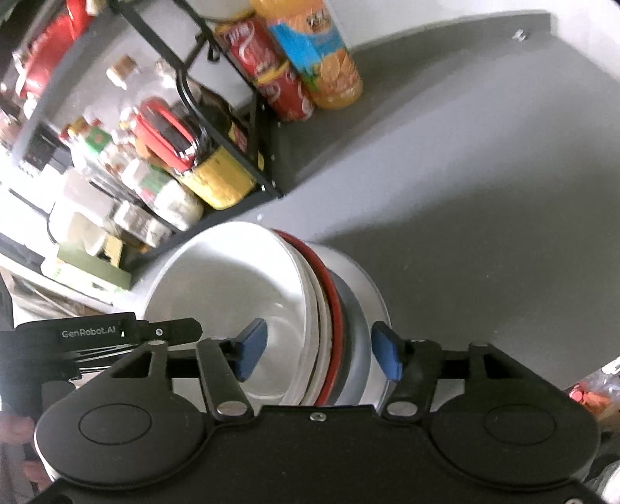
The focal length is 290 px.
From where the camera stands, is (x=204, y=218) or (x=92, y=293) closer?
(x=204, y=218)

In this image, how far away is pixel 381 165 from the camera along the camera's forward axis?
323mm

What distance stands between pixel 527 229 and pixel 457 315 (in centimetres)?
11.0

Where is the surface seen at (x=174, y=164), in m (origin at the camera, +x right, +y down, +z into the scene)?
(-0.168, -0.105, 0.292)

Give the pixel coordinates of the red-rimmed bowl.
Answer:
(333, 295)

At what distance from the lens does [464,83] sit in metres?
0.320

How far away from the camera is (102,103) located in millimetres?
345

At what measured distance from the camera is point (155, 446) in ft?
0.129

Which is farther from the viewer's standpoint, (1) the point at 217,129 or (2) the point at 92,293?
(2) the point at 92,293

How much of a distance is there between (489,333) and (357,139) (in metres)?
0.281

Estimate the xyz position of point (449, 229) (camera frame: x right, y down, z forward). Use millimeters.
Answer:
(126, -25, 258)

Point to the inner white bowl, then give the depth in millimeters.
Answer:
[233, 286], 205 millimeters

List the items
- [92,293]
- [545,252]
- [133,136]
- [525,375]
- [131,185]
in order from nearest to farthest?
[525,375], [545,252], [133,136], [131,185], [92,293]

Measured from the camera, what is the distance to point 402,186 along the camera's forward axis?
0.983 feet

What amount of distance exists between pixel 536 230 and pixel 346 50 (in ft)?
1.078

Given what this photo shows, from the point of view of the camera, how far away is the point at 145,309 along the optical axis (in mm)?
198

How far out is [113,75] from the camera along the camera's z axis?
0.203 meters

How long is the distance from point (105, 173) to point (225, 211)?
0.216 m

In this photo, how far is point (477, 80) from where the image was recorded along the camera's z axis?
0.313m
